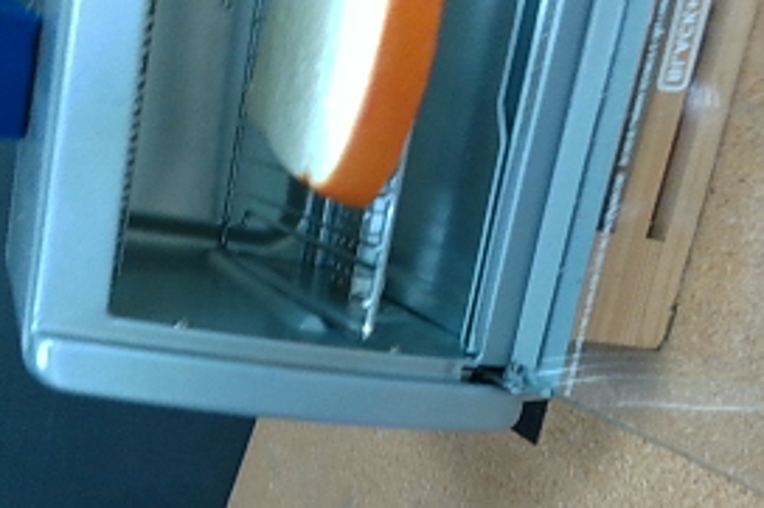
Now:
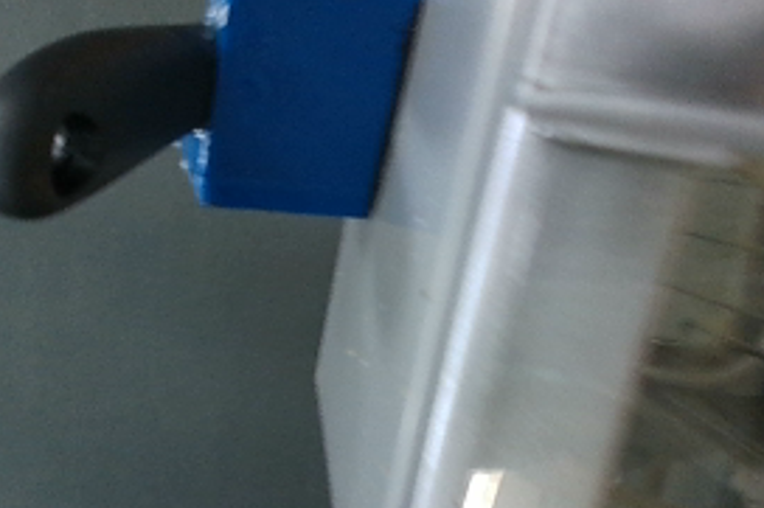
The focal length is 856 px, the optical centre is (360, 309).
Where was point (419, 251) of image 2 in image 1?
[39, 147]
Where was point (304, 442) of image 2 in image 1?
[9, 339]
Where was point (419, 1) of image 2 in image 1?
[41, 22]
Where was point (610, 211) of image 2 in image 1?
[103, 126]
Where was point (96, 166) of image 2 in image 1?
out of view
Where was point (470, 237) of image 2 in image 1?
[52, 137]
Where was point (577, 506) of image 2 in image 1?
[104, 243]
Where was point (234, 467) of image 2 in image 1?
out of view
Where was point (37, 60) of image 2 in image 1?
out of view
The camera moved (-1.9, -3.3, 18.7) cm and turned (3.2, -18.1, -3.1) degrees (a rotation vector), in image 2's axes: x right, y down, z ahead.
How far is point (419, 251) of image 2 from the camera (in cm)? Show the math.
Same point in image 1: (39, 147)
Lens distortion: small
Corrected for the turn = (39, 147) rotated by (-3.2, 18.1, 3.1) degrees = (332, 196)
Disparity in x = 332 - 419 = -87 px
Pixels from centre = 332 - 360 = -28 px
Depth = (focal length · move right - pixels from centre · move ahead) / disparity = (856 · (-1.9) - (-28) · 18.7) / (-87) = (-1626.4 - (-523.6)) / (-87) = -1102.8 / (-87) = 12.7 cm
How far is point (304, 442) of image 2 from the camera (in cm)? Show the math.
Same point in image 1: (9, 339)
Lens distortion: small
Corrected for the turn = (9, 339) rotated by (-3.2, 18.1, 3.1) degrees = (294, 373)
Disparity in y = 373 - 442 = -69 px
Pixels from centre = 373 - 309 = 64 px
Depth = (focal length · move down - pixels from centre · move ahead) / disparity = (856 · (-3.3) - 64 · 18.7) / (-69) = (-2824.8 - 1196.8) / (-69) = -4021.6 / (-69) = 58.3 cm
